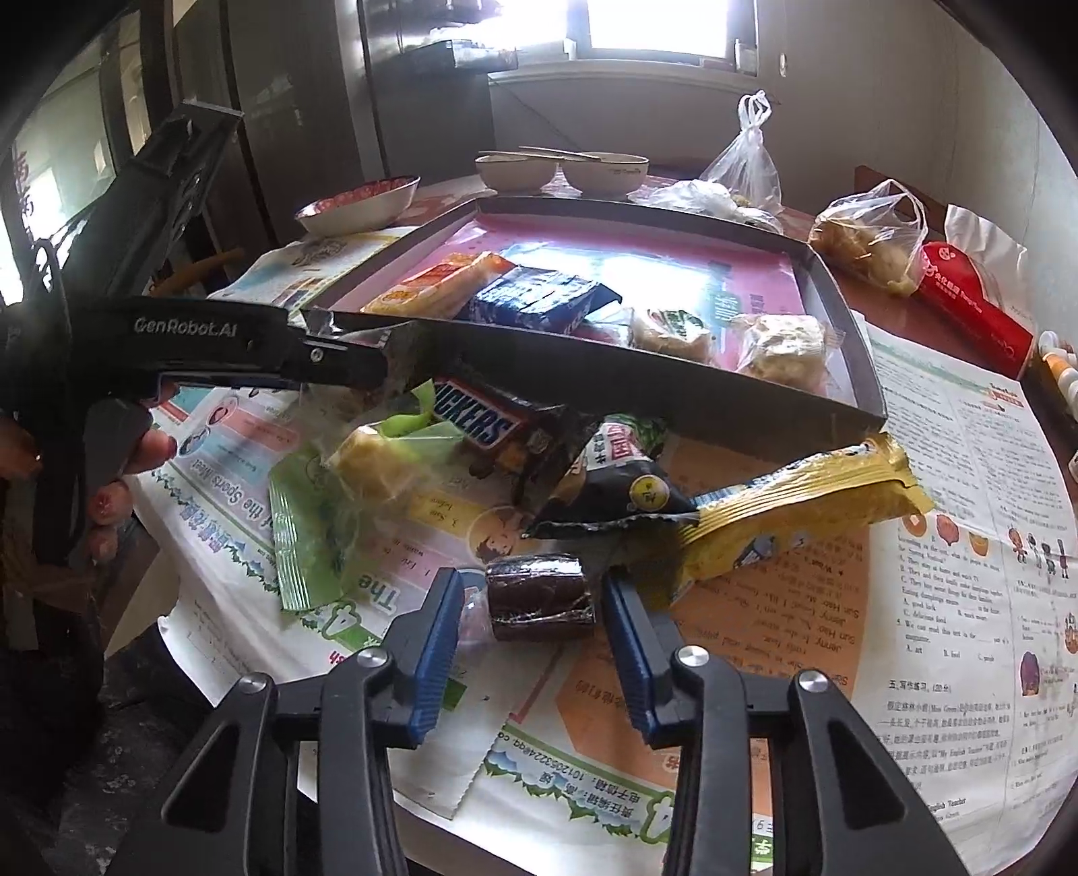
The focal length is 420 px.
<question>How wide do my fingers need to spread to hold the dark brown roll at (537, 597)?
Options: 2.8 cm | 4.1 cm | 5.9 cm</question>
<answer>2.8 cm</answer>
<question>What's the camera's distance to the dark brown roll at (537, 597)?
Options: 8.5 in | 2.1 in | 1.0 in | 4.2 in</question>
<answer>4.2 in</answer>
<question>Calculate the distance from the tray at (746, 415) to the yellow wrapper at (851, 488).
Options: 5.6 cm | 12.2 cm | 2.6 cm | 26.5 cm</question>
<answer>5.6 cm</answer>
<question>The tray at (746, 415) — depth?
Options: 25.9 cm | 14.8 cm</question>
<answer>14.8 cm</answer>
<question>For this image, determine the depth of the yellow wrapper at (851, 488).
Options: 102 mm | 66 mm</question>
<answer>102 mm</answer>
